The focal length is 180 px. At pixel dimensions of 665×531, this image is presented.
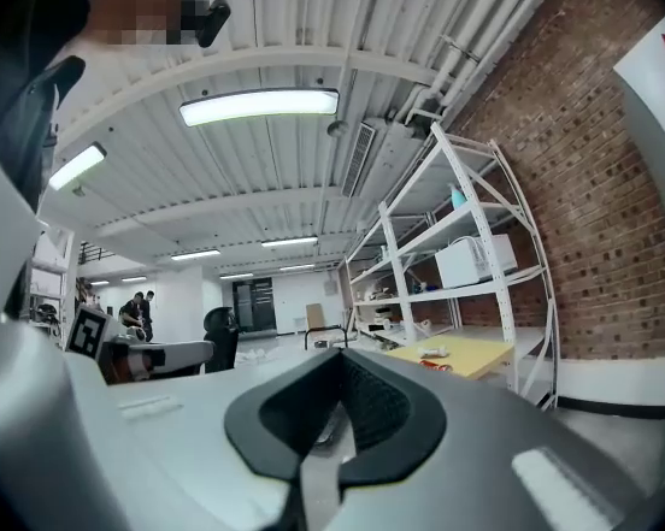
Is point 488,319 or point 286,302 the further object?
point 286,302

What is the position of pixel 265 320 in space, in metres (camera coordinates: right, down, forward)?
(-2.140, 1.773, 5.529)

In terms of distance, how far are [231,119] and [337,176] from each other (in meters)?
1.588

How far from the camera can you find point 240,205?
2.527m

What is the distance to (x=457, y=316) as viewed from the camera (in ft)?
5.087

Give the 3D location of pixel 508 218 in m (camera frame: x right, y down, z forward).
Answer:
(1.267, -0.330, 0.946)

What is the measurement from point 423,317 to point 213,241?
4553 millimetres

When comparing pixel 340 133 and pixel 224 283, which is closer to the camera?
pixel 340 133

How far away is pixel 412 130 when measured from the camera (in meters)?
1.414

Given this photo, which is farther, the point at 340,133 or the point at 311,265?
the point at 311,265

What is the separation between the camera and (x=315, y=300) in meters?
6.003

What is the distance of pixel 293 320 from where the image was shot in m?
5.646

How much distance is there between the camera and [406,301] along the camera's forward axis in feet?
4.957

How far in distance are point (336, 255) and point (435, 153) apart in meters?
4.995

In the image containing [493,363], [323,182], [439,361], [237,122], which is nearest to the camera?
[493,363]

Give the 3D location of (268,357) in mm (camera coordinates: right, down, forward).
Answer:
(-1483, 2092, 3815)

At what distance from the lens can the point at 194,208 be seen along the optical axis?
2.385 meters

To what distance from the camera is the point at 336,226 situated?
4318 millimetres

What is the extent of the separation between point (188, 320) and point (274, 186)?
471.9 cm

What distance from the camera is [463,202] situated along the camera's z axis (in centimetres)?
82.6

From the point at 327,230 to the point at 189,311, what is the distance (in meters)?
4.564

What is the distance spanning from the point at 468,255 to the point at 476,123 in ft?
4.145

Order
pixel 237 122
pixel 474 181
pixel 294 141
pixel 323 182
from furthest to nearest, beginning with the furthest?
pixel 323 182 → pixel 294 141 → pixel 237 122 → pixel 474 181
